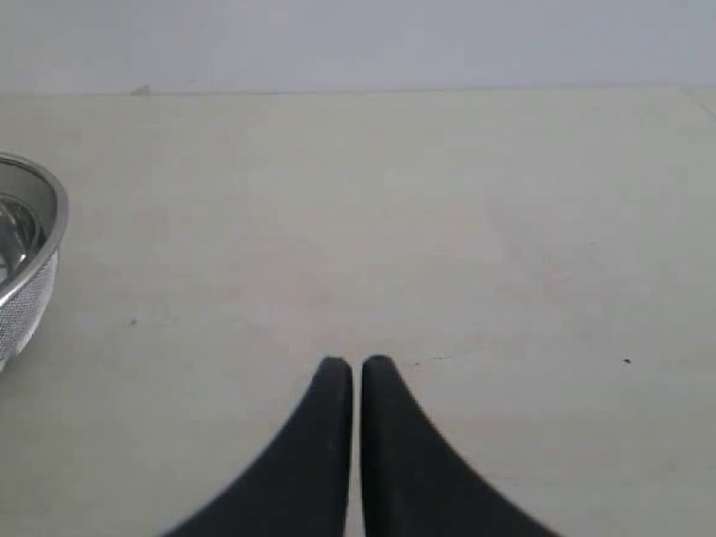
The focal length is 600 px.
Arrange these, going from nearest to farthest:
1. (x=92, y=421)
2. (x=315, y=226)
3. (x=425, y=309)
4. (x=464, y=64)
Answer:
(x=92, y=421) → (x=425, y=309) → (x=315, y=226) → (x=464, y=64)

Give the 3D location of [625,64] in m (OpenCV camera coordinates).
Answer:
(0.288, -0.221, 0.641)

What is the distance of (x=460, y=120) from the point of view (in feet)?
1.966

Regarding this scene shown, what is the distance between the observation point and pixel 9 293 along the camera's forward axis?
278 millimetres

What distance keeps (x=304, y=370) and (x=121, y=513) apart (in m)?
0.110

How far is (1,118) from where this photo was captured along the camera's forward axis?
60.0 cm

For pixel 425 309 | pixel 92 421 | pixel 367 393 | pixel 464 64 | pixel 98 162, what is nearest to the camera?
pixel 367 393

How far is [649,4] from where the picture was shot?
0.600 metres

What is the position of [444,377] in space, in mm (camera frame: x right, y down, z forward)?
(47, 59, 331)

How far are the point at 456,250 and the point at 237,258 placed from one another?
0.153 meters

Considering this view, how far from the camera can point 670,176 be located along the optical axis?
505 mm

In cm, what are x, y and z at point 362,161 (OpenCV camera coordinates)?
(0.4, -9.5, 53.0)

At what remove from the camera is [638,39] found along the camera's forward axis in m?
0.623

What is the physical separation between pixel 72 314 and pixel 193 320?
75mm

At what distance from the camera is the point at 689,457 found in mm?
292

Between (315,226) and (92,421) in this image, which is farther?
(315,226)

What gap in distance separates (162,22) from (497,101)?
352 mm

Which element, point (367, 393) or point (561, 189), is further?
point (561, 189)

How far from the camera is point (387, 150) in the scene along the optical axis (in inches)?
21.52

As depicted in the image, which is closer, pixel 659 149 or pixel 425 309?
pixel 425 309

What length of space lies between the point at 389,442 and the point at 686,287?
1.208 feet

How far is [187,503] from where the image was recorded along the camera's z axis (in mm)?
275

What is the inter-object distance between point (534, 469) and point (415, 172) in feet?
0.947
